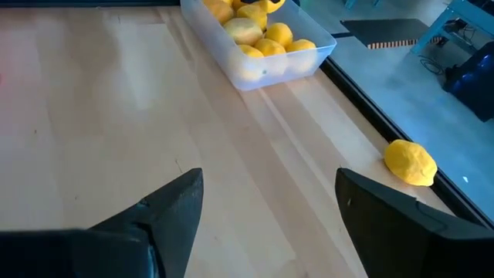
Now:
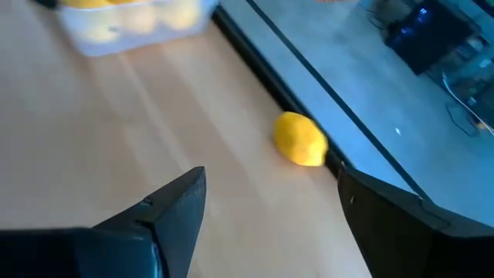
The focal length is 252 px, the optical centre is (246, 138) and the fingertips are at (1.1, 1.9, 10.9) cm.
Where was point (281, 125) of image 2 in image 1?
[395, 150]
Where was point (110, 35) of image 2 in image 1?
[261, 76]
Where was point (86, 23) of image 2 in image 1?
[253, 67]
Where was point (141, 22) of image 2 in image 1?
[280, 67]
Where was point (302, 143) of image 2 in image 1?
[417, 165]
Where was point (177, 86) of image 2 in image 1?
[303, 115]
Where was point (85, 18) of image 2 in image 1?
[253, 64]
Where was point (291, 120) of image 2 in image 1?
[405, 145]
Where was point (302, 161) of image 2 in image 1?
[415, 180]
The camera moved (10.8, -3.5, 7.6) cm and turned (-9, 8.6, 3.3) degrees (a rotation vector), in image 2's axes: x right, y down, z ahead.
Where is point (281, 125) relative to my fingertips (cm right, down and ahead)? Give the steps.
Match in image 1: (395, 150)
Lens distortion: small
Corrected for the turn = (395, 150) rotated by (9, -8.6, -3.3) degrees = (348, 104)
Parallax in x = 348 - 281 = 67 px
Pixels from centre = 348 - 246 = 102 px
Depth = (focal length * move right - pixels from centre * move ahead) / parallax = (252 * 10.8 - 102 * 7.6) / 67 = (2721.6 - 775.2) / 67 = 1946.4 / 67 = 29.1 cm
Right of the camera = (x - centre x) * depth / focal length = (281 - 246) * 29.1 / 252 = 4.0 cm
Down from the camera = (y - centre y) * depth / focal length = (125 - 138) * 29.1 / 252 = -1.5 cm
Offset = (right, down, depth) - fingertips = (4.0, -1.5, 29.1) - (1.1, 1.9, 10.9) = (2.9, -3.4, 18.2) cm
Would closing now pinch that exact spot? no
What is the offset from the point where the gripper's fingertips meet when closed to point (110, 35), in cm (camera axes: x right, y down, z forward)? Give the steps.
Match in image 1: (261, 76)
Lens distortion: small
Corrected for the turn = (261, 76) rotated by (9, -8.6, -3.3) degrees = (218, 32)
Parallax in x = 218 - 110 = 108 px
Pixels from centre = 218 - 246 = -28 px
Depth = (focal length * move right - pixels from centre * move ahead) / parallax = (252 * 10.8 - (-28) * 7.6) / 108 = (2721.6 - (-212.8)) / 108 = 2934.4 / 108 = 27.2 cm
Right of the camera = (x - centre x) * depth / focal length = (110 - 246) * 27.2 / 252 = -14.7 cm
Down from the camera = (y - centre y) * depth / focal length = (35 - 138) * 27.2 / 252 = -11.1 cm
Offset = (right, down, depth) - fingertips = (-14.7, -11.1, 27.2) - (1.1, 1.9, 10.9) = (-15.8, -13.0, 16.3) cm
Would closing now pinch that exact spot? no
